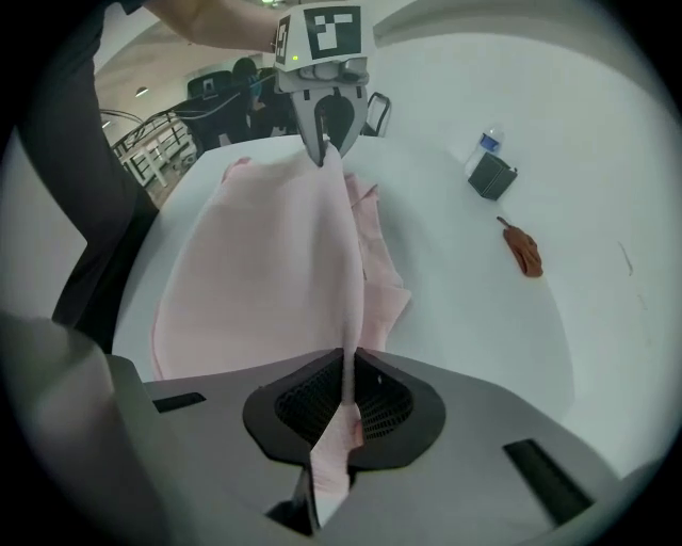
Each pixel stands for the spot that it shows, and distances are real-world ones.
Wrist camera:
[INFO] the point at [482, 324] ↔ the point at [468, 366] distance: 7 centimeters
[INFO] the point at [396, 305] distance from lens: 21 centimeters
[INFO] estimated depth of the point at [482, 324]: 20 centimeters
[INFO] farther of the point at [474, 324] and the point at [376, 148]: The point at [376, 148]
